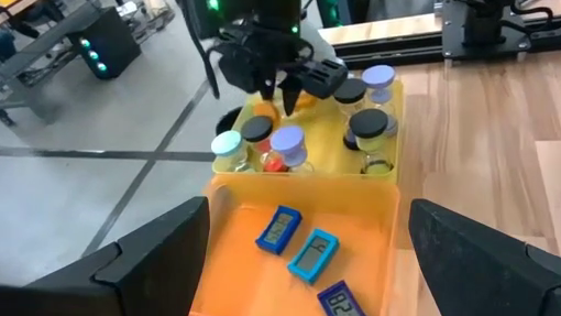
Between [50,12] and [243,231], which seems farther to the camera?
[50,12]

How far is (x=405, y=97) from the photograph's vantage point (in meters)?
0.593

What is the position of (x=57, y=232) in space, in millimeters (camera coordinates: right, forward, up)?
(-1256, 2004, -422)

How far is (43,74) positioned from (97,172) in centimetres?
162.0

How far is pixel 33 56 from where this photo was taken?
9.826 ft

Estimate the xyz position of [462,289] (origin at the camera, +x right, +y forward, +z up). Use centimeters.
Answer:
(4.2, 8.0, -3.0)

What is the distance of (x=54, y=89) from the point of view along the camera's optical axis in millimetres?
3619

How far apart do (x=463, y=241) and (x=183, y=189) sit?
1.930 meters

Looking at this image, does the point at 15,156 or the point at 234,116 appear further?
the point at 15,156

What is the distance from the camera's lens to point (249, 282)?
438 mm

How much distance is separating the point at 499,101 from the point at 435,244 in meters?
0.522

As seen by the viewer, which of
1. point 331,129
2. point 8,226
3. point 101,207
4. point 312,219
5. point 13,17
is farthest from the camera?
point 13,17

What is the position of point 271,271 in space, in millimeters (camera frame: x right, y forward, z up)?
(-11, 440, -140)

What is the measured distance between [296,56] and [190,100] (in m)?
2.288

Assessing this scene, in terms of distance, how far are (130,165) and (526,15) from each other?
2.161 metres

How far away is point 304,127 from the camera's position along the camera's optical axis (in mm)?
616

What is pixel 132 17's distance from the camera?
3.833 metres

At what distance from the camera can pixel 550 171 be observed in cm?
41.7

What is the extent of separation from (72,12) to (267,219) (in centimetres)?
379.0

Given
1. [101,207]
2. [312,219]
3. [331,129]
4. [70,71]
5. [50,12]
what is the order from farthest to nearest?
[70,71]
[50,12]
[101,207]
[331,129]
[312,219]

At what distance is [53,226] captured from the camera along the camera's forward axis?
2.056 m

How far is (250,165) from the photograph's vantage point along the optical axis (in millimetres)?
498
